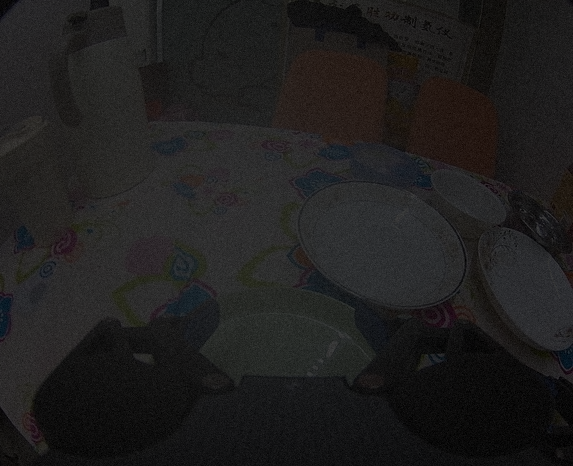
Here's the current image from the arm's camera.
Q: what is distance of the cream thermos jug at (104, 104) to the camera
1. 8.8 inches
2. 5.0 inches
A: 1. 8.8 inches
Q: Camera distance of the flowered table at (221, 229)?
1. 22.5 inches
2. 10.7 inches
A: 2. 10.7 inches
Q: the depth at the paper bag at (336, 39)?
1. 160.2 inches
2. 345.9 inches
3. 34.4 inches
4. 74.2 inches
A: 3. 34.4 inches
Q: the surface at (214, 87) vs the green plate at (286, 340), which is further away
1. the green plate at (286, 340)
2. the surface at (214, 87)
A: 2. the surface at (214, 87)
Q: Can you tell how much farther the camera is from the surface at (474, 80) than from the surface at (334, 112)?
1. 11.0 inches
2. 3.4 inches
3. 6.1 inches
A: 3. 6.1 inches
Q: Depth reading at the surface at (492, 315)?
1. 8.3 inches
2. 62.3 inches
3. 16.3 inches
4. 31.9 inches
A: 1. 8.3 inches
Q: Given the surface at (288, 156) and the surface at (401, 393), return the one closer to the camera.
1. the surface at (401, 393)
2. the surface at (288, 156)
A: 1. the surface at (401, 393)
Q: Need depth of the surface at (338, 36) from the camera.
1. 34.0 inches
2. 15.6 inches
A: 1. 34.0 inches
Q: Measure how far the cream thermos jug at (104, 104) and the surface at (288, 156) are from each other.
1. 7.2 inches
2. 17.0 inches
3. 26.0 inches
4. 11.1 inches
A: 4. 11.1 inches
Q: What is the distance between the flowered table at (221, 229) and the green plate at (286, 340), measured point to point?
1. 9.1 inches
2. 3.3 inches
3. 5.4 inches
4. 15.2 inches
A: 3. 5.4 inches
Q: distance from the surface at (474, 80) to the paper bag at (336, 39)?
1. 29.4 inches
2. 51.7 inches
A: 1. 29.4 inches
